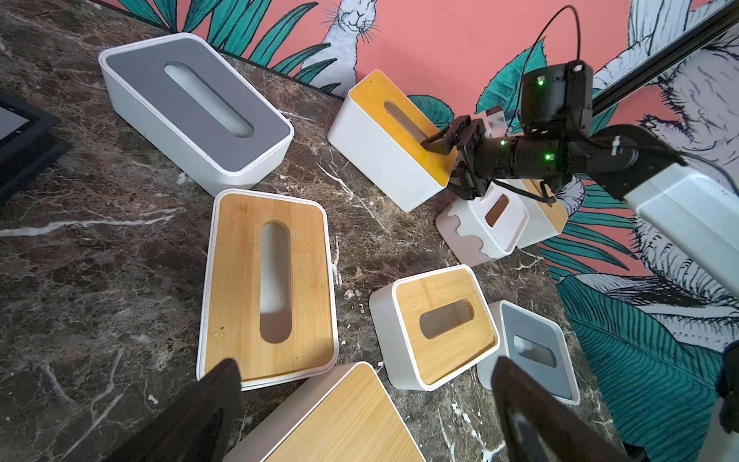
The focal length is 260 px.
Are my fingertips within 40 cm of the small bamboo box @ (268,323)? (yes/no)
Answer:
yes
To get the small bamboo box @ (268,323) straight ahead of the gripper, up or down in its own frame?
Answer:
down
